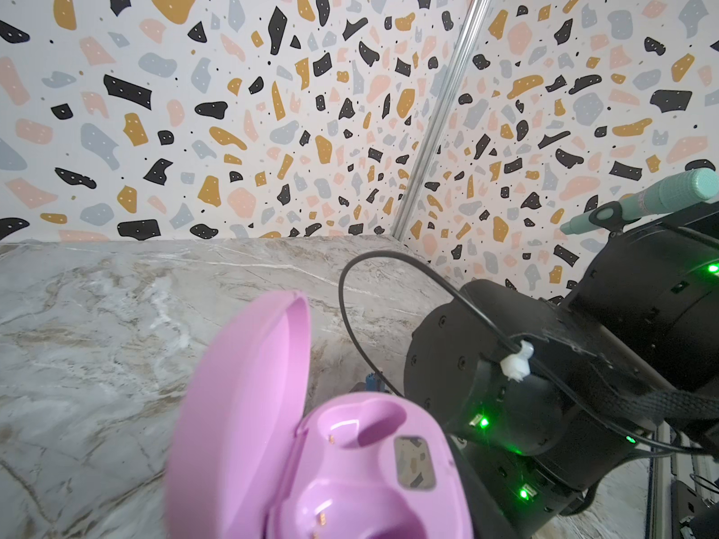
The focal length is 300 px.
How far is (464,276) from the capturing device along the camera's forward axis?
852mm

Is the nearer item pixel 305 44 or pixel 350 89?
pixel 305 44

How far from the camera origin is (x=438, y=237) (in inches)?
35.44

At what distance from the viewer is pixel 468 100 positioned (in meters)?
0.800

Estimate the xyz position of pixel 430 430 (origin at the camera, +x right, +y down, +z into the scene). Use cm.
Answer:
(1.7, 3.7, 7.2)

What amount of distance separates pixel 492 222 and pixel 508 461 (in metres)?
0.708

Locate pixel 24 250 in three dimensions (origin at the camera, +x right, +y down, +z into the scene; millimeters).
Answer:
(-433, -22, 403)

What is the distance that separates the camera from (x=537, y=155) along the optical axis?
701 mm

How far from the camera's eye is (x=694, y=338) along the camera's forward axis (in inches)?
4.60

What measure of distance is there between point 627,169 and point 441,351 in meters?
0.703

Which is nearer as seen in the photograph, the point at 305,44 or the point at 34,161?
the point at 34,161

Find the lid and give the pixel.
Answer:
(241, 402)

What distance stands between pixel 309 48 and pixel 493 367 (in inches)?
24.33

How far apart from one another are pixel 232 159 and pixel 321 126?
19.6cm

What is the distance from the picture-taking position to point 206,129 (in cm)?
51.9

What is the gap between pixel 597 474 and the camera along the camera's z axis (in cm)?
14.3

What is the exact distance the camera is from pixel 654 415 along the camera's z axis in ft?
0.391

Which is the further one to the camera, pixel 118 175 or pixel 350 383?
pixel 118 175
